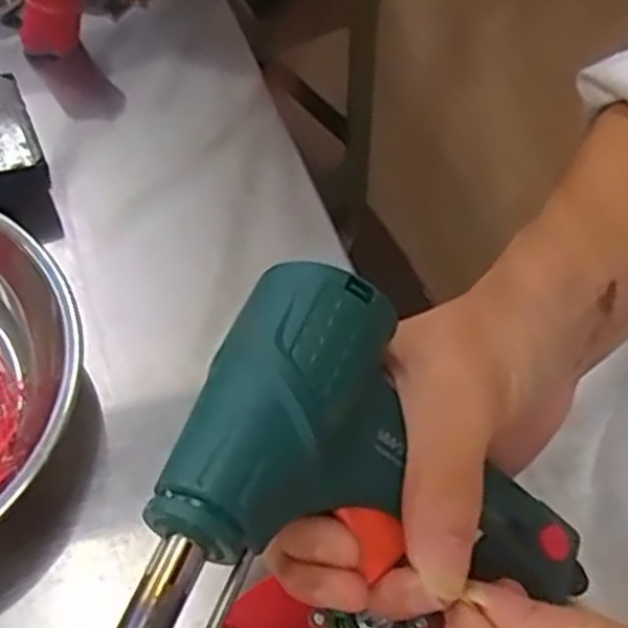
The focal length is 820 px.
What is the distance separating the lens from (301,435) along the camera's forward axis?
0.219m

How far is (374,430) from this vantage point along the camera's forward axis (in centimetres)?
24.1

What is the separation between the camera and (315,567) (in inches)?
9.14

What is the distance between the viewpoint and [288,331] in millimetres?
228

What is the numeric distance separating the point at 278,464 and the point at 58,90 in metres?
0.332

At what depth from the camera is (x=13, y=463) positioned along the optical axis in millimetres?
302

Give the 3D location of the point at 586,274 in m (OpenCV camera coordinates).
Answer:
(0.097, -0.013, 0.318)

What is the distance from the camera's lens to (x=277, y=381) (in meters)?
0.220

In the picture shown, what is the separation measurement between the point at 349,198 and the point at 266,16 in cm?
37.8

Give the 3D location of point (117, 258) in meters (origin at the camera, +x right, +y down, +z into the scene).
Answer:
(-0.094, -0.026, 0.382)

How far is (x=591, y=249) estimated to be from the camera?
0.335 metres

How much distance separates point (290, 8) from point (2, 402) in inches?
32.05

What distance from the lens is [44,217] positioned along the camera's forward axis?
0.394 metres

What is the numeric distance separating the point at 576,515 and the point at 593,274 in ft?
0.460

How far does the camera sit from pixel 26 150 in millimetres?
400

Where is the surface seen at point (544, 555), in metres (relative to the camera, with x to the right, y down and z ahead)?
(0.075, 0.080, 0.278)
